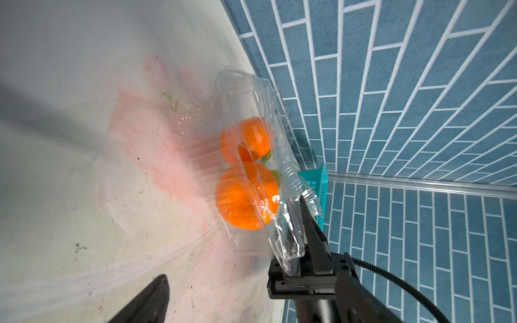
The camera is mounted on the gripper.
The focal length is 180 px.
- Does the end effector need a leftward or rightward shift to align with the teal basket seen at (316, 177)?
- Right.
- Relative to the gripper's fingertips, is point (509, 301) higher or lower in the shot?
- Lower.
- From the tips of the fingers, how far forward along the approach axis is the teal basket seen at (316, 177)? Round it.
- About 0.35 meters.
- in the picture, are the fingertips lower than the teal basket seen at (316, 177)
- Yes.
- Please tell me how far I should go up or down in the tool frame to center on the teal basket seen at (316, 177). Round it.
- Down: 0.13 meters.
